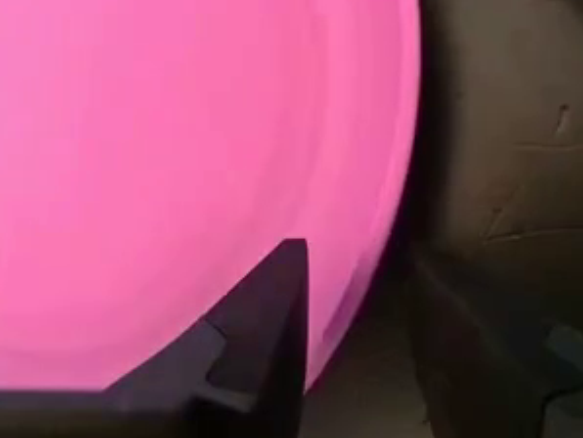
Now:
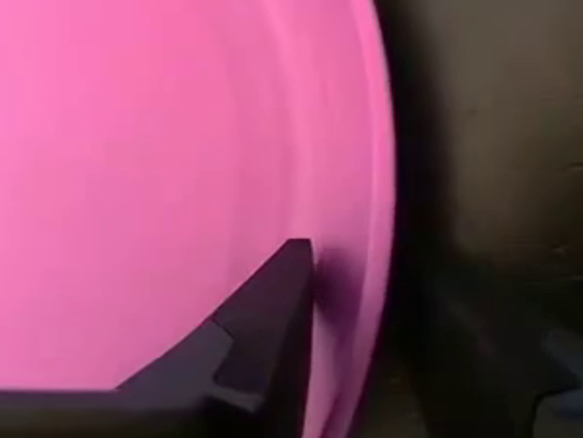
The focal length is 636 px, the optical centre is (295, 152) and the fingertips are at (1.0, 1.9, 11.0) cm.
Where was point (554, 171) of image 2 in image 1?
[501, 149]
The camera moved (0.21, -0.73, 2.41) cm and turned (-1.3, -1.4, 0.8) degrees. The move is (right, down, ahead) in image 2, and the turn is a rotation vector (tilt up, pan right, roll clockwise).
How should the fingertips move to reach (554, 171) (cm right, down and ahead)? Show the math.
In image 1: (501, 149)
Lens distortion: small
With the camera's turn undone = (501, 149) rotated by (1.3, 1.4, -0.8) degrees = (518, 131)
Shift in y = 131 - 171 = -40 px
Pixels from centre = 131 - 152 = -21 px
Depth = (focal length * move down - pixels from centre * move ahead) / shift = (636 * (-0.73) - (-21) * 2.41) / (-40) = (-464.28 - (-50.61)) / (-40) = -413.67 / (-40) = 10.3 cm
Right of the camera = (x - centre x) * depth / focal length = (554 - 295) * 10.3 / 636 = 4.2 cm
Down from the camera = (y - centre y) * depth / focal length = (171 - 152) * 10.3 / 636 = 0.3 cm
From the fingertips = (right, down, depth) - fingertips = (4.2, 0.3, 10.3) - (1.0, 1.9, 11.0) = (3.2, -1.6, -0.7) cm
Is that point where the fingertips would close? maybe
